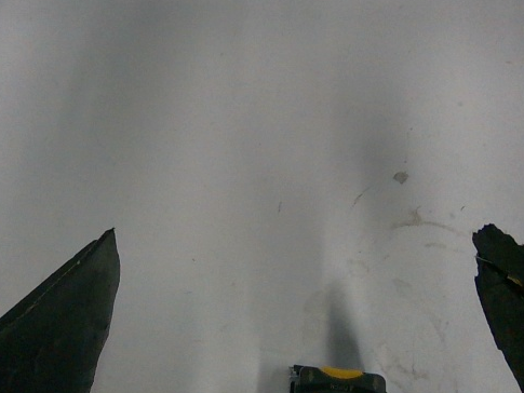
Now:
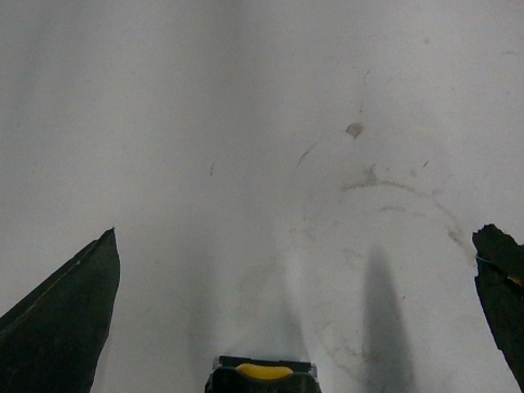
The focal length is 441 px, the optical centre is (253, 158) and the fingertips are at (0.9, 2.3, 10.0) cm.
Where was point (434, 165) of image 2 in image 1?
[470, 209]
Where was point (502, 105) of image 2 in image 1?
out of view
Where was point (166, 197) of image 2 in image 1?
[240, 229]
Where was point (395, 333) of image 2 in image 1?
[441, 354]
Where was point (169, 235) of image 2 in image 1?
[242, 262]
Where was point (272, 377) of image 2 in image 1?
[348, 376]
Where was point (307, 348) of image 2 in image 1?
[364, 365]
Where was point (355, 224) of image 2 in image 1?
[404, 257]
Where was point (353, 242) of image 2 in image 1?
[402, 273]
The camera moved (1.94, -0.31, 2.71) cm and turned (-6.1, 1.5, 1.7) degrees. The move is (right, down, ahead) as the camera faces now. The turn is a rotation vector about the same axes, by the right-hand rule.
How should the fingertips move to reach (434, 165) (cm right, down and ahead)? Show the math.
Same point in image 1: (470, 209)
Lens distortion: small
Corrected for the turn = (470, 209) rotated by (6.1, -1.5, -1.7) degrees = (455, 155)
Parallax in x = 455 - 434 = 21 px
Pixels from centre = 455 - 253 = 202 px
Depth = (focal length × move right - pixels from centre × move ahead) / parallax = (441 × 1.94 - 202 × 2.71) / 21 = (855.54 - 547.42) / 21 = 308.12 / 21 = 14.7 cm
Right of the camera = (x - centre x) × depth / focal length = (434 - 253) × 14.7 / 441 = 6.0 cm
Down from the camera = (y - centre y) × depth / focal length = (165 - 158) × 14.7 / 441 = 0.2 cm
From the fingertips = (right, down, depth) - fingertips = (6.0, 0.2, 14.7) - (0.9, 2.3, 10.0) = (5.1, -2.1, 4.7) cm
Would the fingertips close on that exact spot? no
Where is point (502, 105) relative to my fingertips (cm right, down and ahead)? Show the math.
Same point in image 1: out of view, so can't triangulate
Depth ≈ 14.6 cm
Right of the camera = (x - centre x) × depth / focal length = (502 - 253) × 14.6 / 441 = 8.2 cm
Down from the camera = (y - centre y) × depth / focal length = (105 - 158) × 14.6 / 441 = -1.8 cm
From the fingertips = (right, down, depth) - fingertips = (8.2, -1.8, 14.6) - (0.9, 2.3, 10.0) = (7.3, -4.1, 4.6) cm
Would the fingertips close on that exact spot? no
